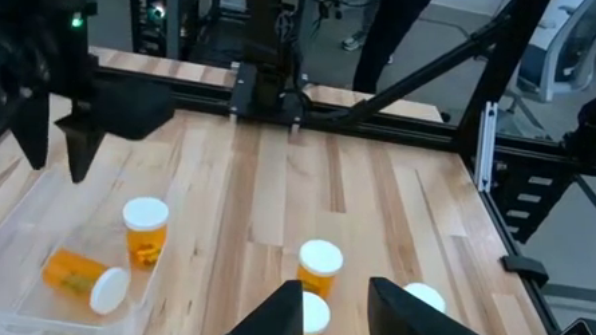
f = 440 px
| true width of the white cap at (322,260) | 2 inches. |
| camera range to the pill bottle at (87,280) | 16 inches. |
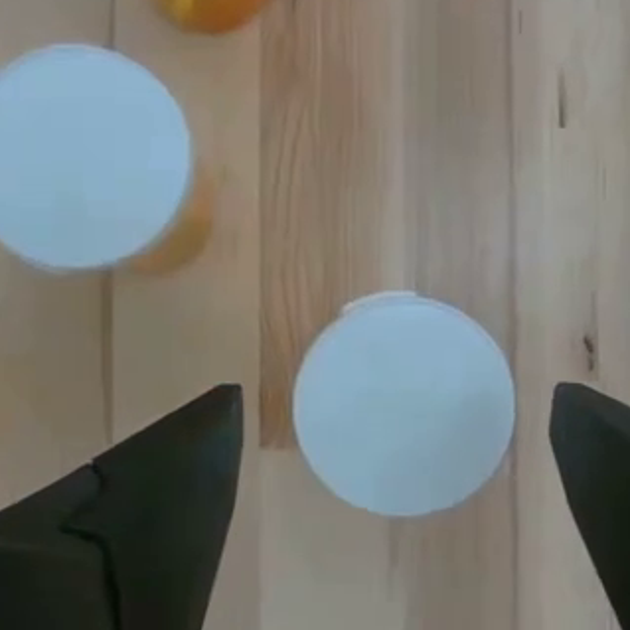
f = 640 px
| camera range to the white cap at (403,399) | 5 inches. |
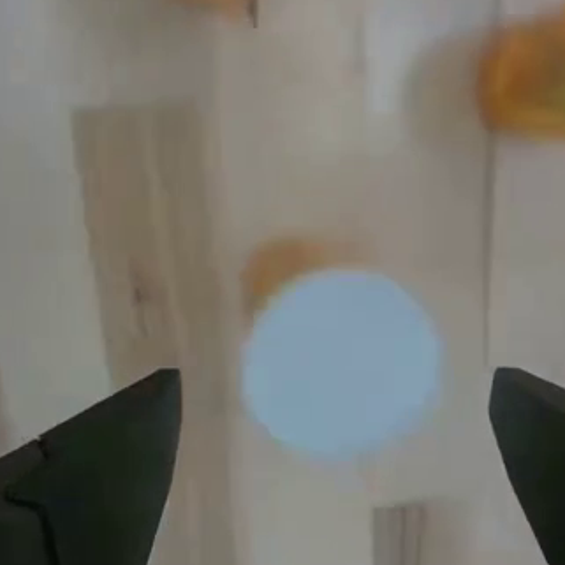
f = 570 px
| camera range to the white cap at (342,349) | 5 inches. |
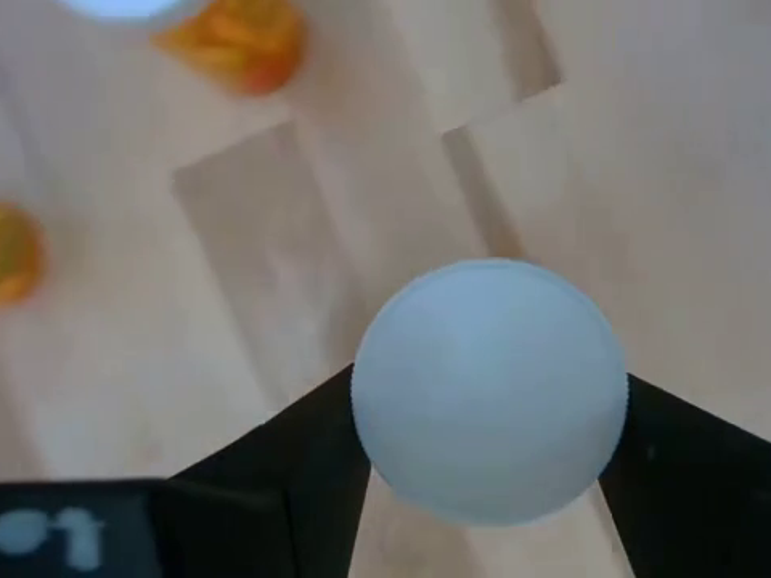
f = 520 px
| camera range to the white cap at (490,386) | 3 inches. |
